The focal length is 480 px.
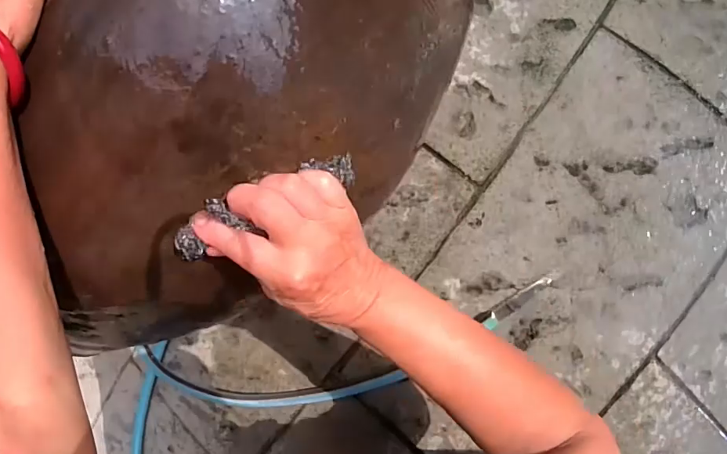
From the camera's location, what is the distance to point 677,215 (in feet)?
1.626

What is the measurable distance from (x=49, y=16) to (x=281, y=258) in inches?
8.78

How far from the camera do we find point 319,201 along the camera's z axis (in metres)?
0.289

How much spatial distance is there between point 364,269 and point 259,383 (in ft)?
1.463

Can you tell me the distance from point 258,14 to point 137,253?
182 millimetres

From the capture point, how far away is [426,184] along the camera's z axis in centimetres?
62.0

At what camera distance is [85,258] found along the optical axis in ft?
1.006

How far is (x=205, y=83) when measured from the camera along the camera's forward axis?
264 mm

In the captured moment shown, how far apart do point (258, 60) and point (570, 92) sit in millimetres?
444

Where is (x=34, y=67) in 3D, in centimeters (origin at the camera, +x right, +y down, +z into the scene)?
(-20.9, -11.0, 24.6)

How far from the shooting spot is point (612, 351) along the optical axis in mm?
522

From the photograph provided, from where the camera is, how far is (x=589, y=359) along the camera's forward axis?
1.737 ft

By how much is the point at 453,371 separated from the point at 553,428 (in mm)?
87

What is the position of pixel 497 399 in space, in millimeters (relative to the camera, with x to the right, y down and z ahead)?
(98, 121, 319)

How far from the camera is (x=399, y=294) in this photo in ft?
1.113

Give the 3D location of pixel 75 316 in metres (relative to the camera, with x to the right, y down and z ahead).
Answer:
(-0.243, 0.074, 0.349)

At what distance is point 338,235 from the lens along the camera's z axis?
0.984 ft
